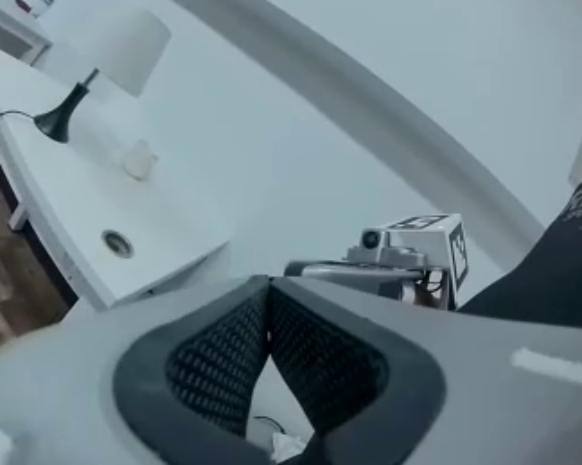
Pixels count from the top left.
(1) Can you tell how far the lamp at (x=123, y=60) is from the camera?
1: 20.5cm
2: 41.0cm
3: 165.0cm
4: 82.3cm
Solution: 2
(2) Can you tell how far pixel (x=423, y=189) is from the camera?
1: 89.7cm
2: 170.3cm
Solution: 1
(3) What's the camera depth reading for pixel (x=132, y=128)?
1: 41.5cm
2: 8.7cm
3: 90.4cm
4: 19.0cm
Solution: 3
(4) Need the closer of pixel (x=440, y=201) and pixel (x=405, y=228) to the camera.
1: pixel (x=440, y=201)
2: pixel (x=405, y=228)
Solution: 2
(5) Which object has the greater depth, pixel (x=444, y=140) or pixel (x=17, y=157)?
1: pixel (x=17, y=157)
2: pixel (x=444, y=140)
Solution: 2
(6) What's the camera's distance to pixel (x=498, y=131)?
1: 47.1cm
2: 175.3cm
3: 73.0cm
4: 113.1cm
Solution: 3
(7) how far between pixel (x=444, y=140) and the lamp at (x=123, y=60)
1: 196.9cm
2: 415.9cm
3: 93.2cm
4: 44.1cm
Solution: 3
